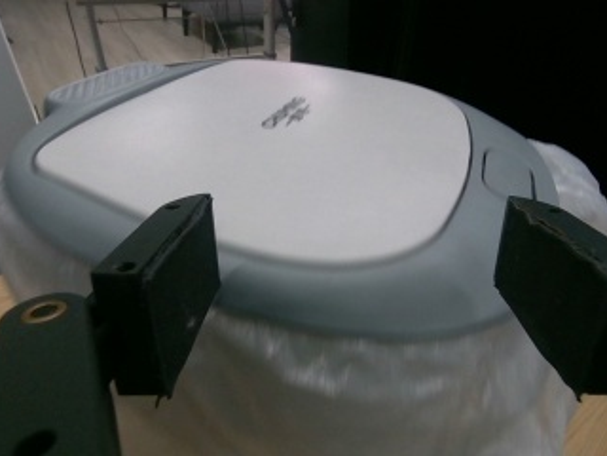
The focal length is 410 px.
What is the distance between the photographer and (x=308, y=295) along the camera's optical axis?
106mm

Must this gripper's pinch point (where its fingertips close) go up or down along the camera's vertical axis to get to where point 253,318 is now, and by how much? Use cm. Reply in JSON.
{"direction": "down", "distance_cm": 2.8}

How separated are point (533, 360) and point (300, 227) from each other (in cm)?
8.0

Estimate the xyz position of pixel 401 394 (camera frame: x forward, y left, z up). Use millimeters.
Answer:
(104, -25, -43)

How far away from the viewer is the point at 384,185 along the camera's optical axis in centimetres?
13.9

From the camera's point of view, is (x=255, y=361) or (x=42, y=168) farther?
(x=42, y=168)

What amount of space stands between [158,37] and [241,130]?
347.0cm

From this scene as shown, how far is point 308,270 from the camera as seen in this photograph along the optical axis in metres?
0.11

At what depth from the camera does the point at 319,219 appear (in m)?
0.12

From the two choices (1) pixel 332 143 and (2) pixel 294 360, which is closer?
(2) pixel 294 360

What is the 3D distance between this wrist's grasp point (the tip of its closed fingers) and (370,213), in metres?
0.02

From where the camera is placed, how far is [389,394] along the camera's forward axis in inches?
4.08

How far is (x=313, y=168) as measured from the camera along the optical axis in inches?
5.77

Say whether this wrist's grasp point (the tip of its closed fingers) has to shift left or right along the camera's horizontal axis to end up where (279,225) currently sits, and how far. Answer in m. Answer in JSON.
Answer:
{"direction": "left", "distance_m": 0.019}

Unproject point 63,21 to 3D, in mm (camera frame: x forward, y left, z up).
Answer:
(3747, 2101, 1809)

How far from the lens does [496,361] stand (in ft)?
0.36

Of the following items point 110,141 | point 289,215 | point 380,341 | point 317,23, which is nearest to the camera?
point 380,341

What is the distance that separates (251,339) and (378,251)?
0.04 m

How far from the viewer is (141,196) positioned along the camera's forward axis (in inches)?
4.97

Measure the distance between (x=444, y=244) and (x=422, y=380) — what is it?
3.9 cm

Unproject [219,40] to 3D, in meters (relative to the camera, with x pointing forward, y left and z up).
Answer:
(2.850, 0.572, 1.277)

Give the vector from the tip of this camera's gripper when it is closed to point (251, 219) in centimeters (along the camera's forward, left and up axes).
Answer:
(1.5, 2.7, -0.2)

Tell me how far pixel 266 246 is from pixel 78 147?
0.09 m

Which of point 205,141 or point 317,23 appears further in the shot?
point 317,23

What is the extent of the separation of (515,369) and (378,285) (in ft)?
0.16

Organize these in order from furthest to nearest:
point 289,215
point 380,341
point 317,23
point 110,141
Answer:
point 317,23 > point 110,141 > point 289,215 > point 380,341

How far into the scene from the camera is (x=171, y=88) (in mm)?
200
